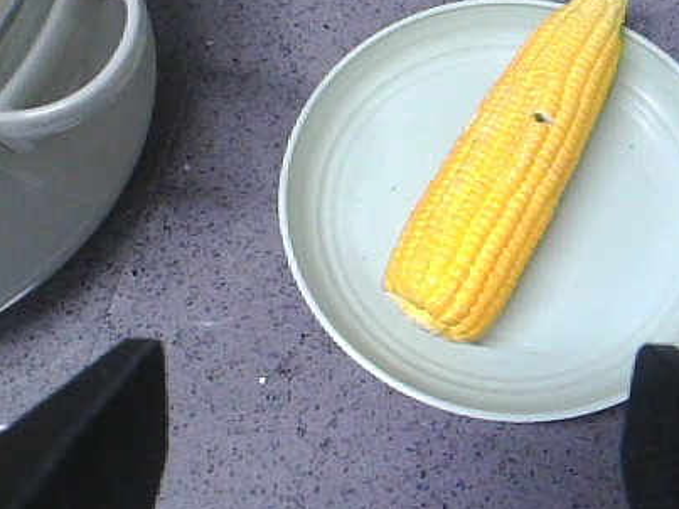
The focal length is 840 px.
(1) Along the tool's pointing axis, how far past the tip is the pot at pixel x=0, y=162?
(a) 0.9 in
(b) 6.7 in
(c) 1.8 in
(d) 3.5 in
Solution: (b)
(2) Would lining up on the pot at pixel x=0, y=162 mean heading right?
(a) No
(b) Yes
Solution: (a)
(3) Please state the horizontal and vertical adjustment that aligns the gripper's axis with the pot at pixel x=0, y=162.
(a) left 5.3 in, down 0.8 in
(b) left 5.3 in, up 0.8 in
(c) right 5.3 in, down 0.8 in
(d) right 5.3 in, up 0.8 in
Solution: (a)
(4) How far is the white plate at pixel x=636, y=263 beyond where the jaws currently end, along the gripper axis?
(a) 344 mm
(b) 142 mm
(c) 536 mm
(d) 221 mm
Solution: (d)
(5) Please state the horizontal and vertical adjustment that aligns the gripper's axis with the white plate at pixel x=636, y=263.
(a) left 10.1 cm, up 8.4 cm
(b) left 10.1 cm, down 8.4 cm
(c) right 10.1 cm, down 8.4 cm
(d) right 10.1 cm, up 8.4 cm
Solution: (c)
